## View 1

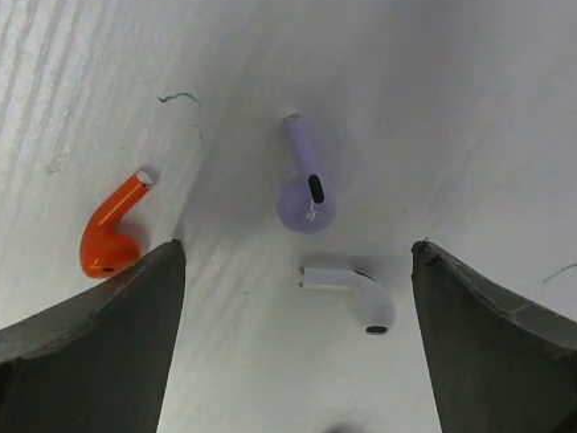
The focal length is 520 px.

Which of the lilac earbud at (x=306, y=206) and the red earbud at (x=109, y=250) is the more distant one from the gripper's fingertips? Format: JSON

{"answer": "red earbud"}

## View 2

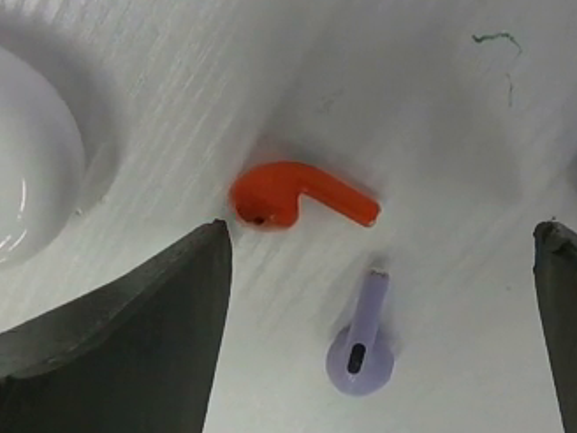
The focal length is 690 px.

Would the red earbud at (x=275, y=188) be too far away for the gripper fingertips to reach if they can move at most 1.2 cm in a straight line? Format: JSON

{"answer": true}

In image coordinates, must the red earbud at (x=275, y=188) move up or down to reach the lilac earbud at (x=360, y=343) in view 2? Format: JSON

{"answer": "down"}

